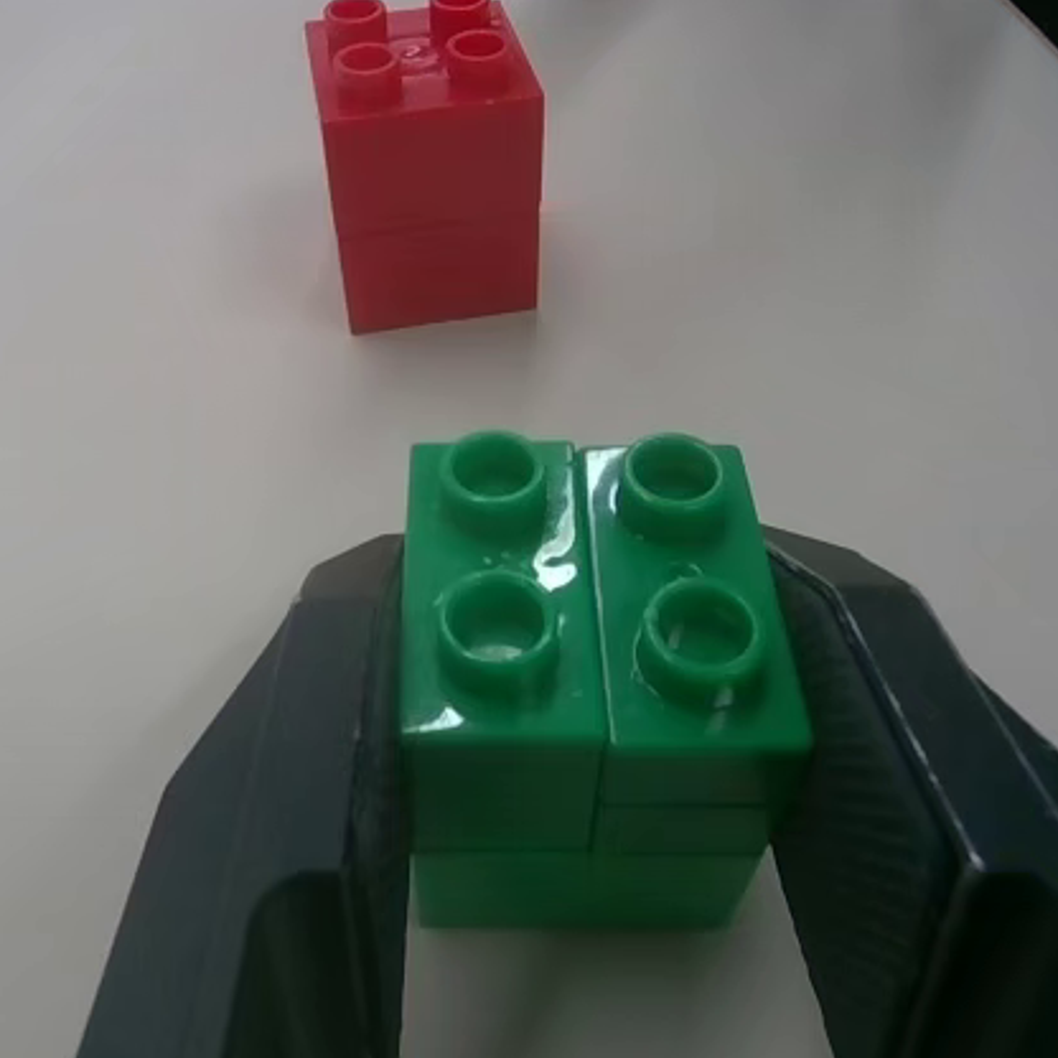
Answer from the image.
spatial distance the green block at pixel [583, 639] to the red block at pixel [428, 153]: 94 millimeters.
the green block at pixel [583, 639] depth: 79 millimeters.
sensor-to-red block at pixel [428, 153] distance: 148 millimeters.
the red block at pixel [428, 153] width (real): 32 millimeters.
